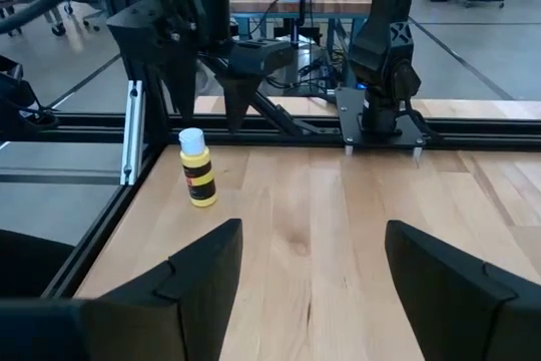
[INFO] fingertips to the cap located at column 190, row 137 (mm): 289
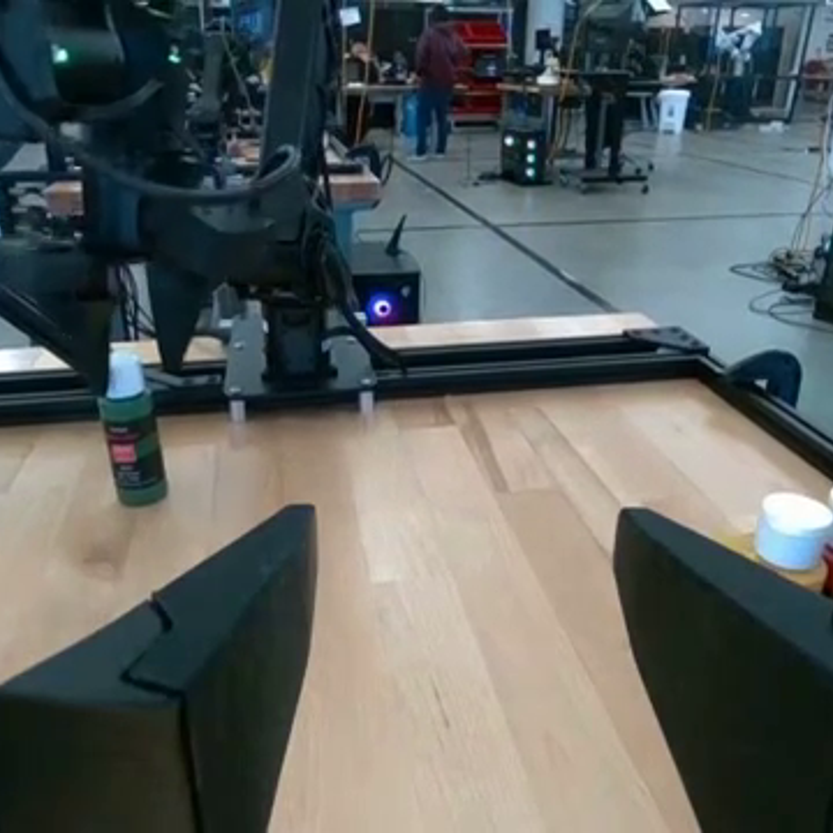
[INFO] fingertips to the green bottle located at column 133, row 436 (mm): 414
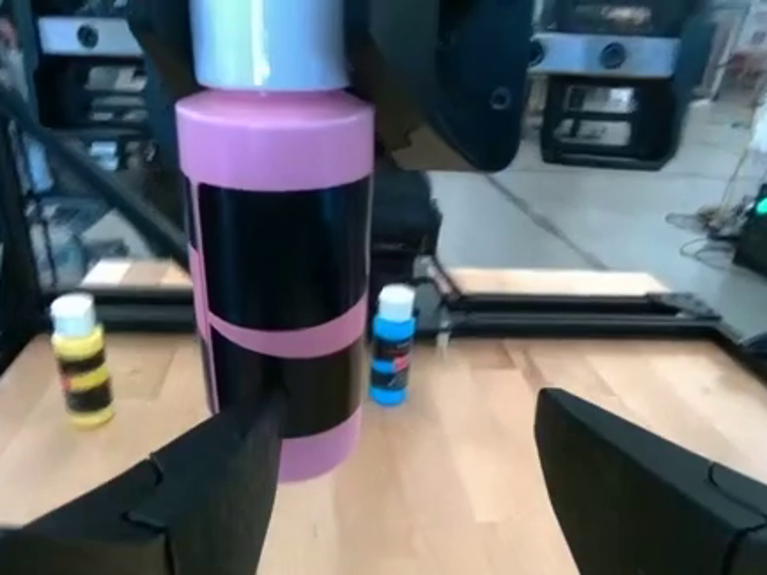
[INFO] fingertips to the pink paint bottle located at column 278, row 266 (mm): 39
